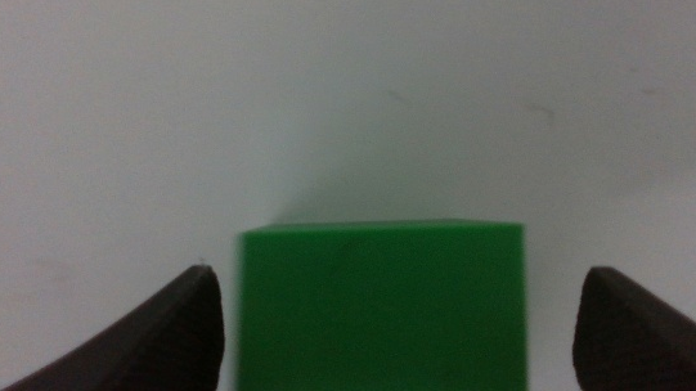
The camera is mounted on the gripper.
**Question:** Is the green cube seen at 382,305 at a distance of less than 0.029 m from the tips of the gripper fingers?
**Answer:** Yes

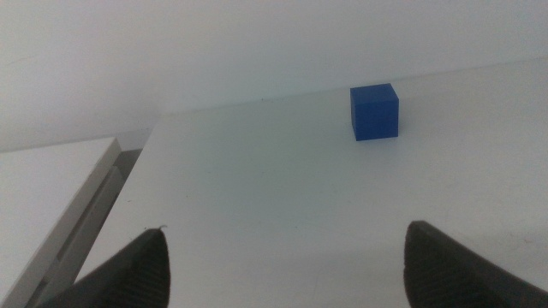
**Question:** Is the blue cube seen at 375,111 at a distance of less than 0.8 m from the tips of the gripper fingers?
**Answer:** Yes

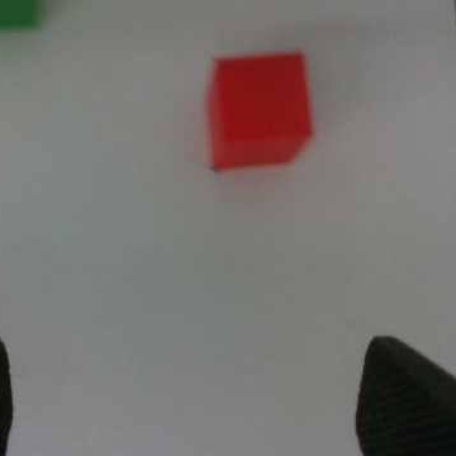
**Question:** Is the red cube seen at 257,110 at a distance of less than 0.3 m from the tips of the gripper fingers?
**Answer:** Yes

